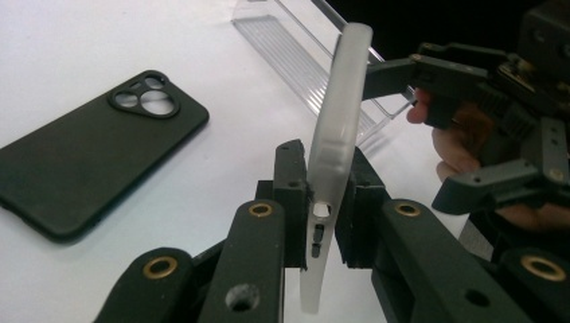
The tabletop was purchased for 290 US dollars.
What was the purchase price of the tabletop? The tabletop was purchased for 290 US dollars.
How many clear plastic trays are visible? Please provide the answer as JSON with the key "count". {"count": 1}
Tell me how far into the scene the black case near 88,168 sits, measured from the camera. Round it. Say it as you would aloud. twenty-one centimetres
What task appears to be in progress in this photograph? Handling phone cases with grippers
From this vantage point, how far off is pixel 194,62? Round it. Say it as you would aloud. thirty-three centimetres
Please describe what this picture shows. A dark gripper holds a translucent whitish phone case upright while a black phone case lies on a white surface and a hand is visible near a second gripper at the right.
